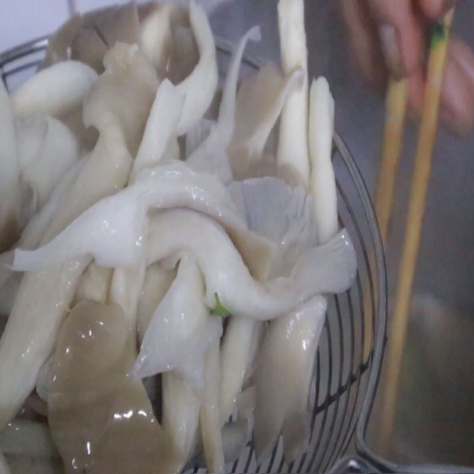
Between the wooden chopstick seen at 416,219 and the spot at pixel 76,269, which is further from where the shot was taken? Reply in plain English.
The wooden chopstick seen at 416,219 is more distant.
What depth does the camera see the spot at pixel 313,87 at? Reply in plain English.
I'd say 11.1 in.
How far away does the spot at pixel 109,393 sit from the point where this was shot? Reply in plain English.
Depth: 9.0 in.
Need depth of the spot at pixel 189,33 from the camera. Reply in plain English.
About 11.1 in from the camera.
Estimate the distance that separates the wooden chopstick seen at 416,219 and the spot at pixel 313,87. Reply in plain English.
Approximately 3.3 in.
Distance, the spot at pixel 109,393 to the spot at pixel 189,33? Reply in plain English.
About 5.4 in apart.
